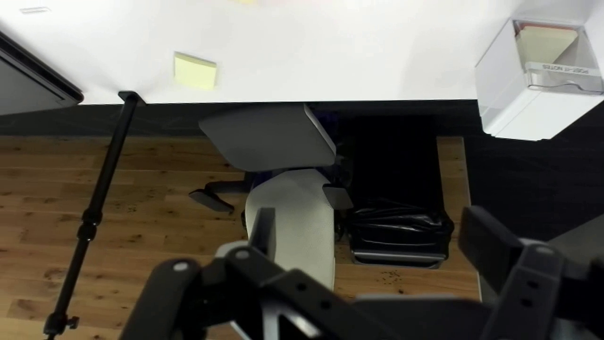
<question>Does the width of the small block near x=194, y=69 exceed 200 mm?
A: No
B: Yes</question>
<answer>A</answer>
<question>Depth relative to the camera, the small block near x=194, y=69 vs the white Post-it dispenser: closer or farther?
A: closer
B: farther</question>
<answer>B</answer>
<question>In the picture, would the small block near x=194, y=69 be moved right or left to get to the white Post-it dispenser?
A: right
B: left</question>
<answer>A</answer>
